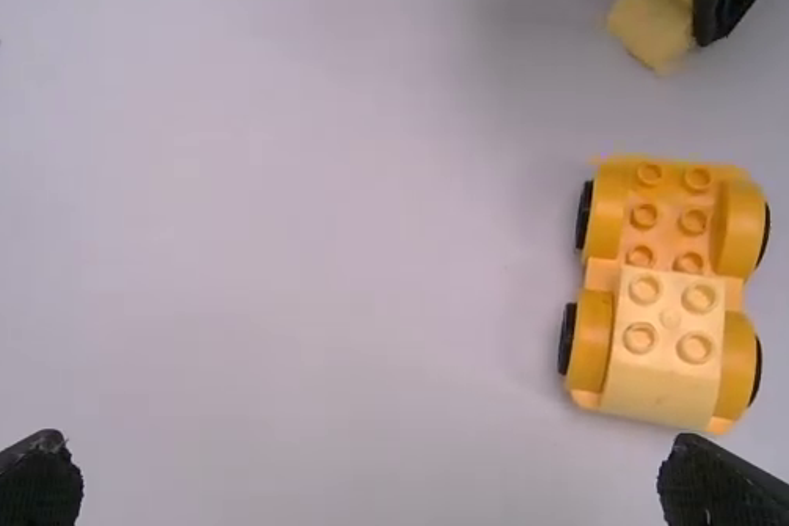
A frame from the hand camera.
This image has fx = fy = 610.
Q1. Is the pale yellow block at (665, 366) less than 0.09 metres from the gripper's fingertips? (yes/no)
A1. no

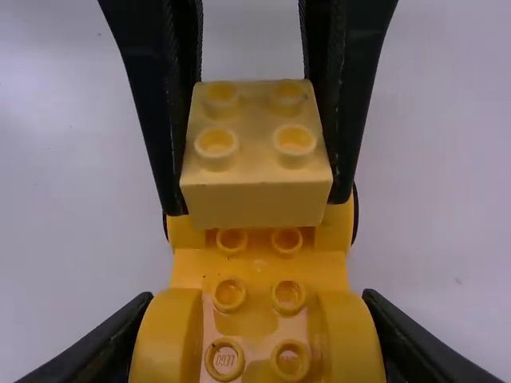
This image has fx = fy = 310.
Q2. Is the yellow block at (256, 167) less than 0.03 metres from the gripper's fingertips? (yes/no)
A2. no

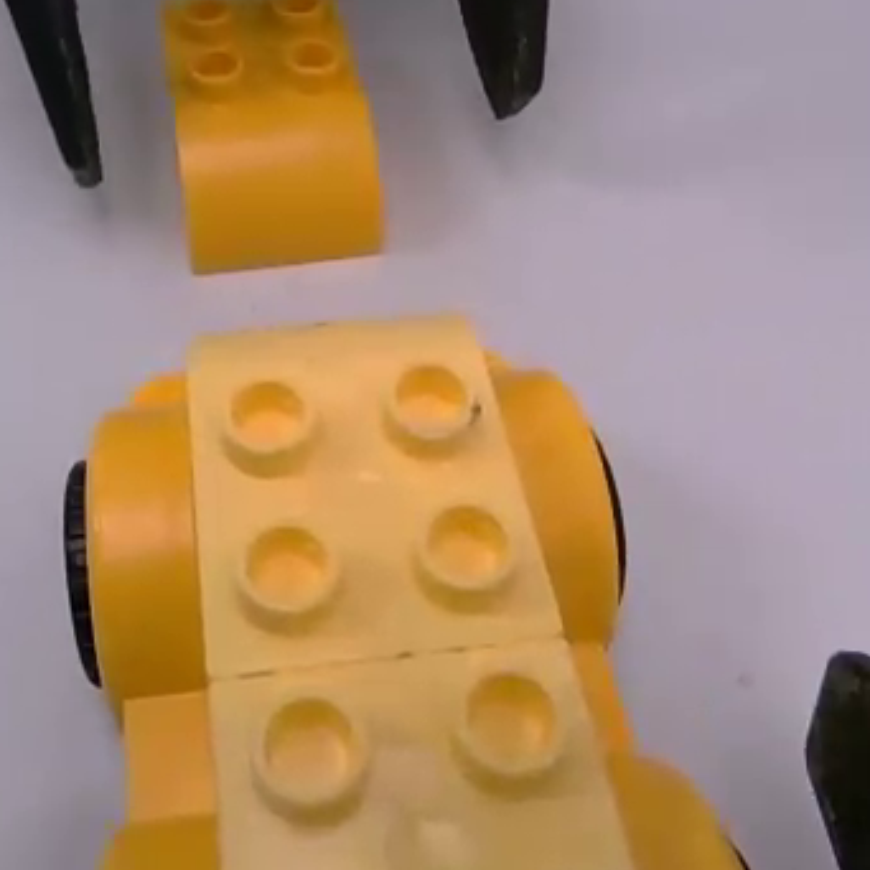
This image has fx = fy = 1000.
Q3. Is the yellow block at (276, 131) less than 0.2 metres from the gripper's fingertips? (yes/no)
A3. yes

